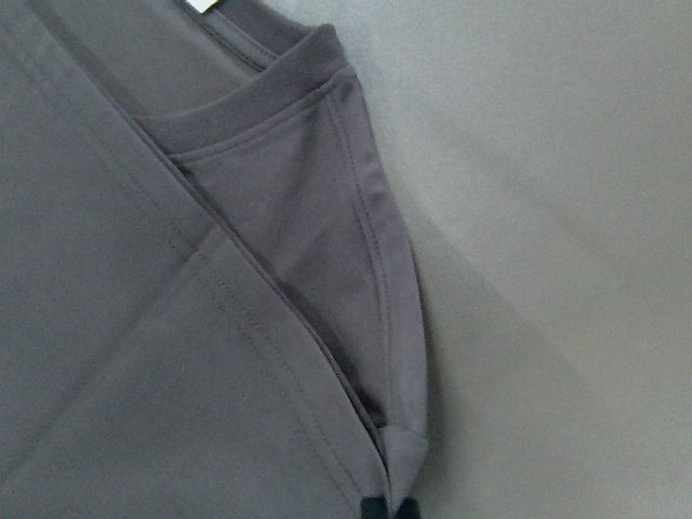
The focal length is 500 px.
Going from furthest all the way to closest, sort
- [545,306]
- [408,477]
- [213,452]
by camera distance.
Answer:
[213,452] > [545,306] > [408,477]

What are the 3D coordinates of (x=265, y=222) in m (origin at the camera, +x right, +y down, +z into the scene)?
(-0.034, -0.015, 0.207)

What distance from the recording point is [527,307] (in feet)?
0.597

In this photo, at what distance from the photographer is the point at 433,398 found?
0.187 meters

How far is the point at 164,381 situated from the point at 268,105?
4.86 inches

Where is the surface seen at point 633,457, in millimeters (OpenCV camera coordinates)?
(100, 70, 174)

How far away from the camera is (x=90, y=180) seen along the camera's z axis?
22.9 cm

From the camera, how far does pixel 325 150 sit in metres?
0.201

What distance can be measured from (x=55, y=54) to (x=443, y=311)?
0.214 metres

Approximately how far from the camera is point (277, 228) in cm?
20.6

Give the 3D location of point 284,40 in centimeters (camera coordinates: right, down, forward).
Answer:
(-2.5, -8.8, 20.3)

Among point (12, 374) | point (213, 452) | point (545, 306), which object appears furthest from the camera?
point (12, 374)

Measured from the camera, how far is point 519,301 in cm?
18.3

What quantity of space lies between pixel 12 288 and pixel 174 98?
0.116 m

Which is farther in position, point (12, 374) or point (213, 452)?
point (12, 374)

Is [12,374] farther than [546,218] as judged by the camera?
Yes

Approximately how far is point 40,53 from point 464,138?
0.202m

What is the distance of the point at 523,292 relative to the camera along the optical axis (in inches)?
7.19

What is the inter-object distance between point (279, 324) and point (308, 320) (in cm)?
1.2

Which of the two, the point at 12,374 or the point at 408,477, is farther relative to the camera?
the point at 12,374

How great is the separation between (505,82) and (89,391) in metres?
0.215

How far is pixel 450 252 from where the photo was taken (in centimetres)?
18.8

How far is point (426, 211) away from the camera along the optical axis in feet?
0.623
